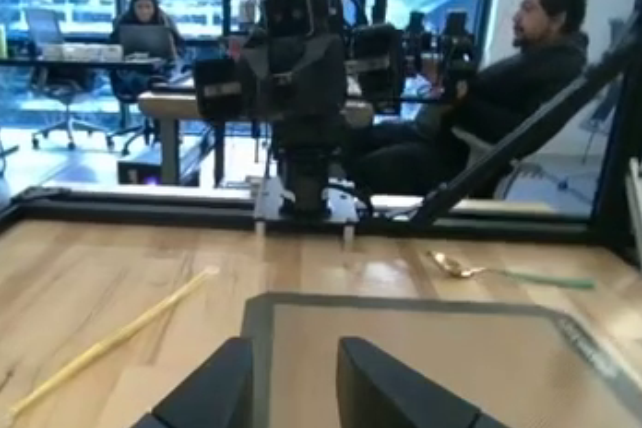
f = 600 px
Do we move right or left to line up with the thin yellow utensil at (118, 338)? Left
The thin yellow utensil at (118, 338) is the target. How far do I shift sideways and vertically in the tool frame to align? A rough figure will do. 12 centimeters to the left, then 17 centimeters down
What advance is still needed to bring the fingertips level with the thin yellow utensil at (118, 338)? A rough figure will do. 35 centimeters
